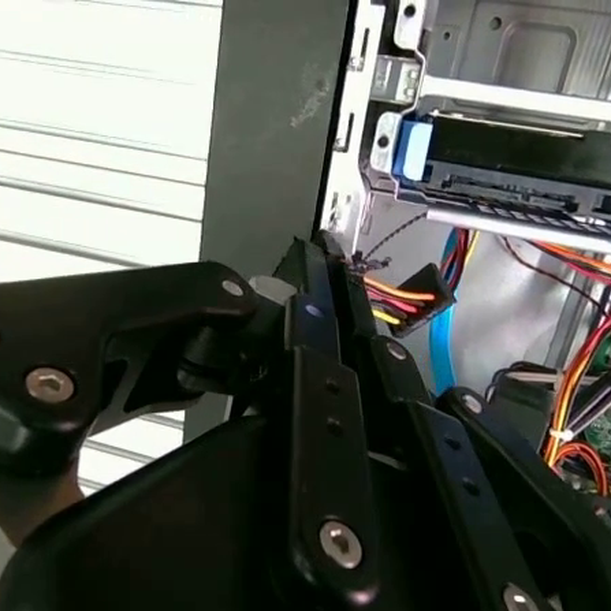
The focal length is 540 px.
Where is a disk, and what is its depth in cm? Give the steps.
Location: (529, 170)
Opposite edges: (555, 215), (571, 130)
Size in pixels = √((571 - 555)² + (215 - 130)²) = 86 px
Real size ≈ 2.5 cm
Distance from the camera = focal length · real size / size in pixels = 540 · 2.5 / 86 = 15.7 cm
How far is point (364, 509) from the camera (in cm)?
7.0
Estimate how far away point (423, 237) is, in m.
0.33
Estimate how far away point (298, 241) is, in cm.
14.9
